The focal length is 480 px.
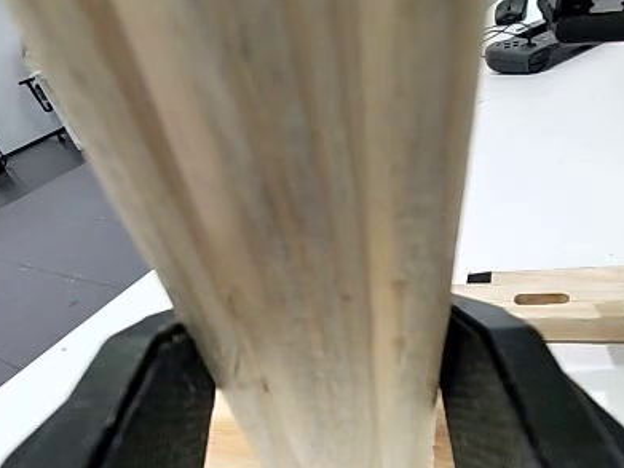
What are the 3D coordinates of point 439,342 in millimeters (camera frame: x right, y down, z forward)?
(21, 18, 76)

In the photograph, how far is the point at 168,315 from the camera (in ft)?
0.267

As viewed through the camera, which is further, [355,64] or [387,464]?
[387,464]

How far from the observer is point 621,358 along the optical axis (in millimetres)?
241

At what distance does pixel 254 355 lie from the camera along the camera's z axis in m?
0.078

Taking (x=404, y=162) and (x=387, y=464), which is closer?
(x=404, y=162)

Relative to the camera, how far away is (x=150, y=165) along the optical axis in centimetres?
6.4

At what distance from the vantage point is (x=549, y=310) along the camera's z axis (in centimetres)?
25.9

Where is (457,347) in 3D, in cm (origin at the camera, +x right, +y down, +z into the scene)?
(2.4, 1.8, 7.6)

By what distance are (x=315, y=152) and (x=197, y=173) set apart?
1.5 cm

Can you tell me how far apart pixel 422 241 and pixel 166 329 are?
0.137 feet

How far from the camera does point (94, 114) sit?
2.46 inches

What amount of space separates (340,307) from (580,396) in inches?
1.36

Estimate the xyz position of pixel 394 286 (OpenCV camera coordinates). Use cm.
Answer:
(1.2, 0.7, 6.8)

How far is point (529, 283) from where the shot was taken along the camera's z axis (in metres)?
0.280

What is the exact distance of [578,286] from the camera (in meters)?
0.264

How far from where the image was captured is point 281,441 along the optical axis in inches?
3.74

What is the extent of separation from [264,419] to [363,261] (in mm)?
43

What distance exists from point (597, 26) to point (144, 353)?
15.2cm

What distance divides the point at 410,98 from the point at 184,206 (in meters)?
0.031
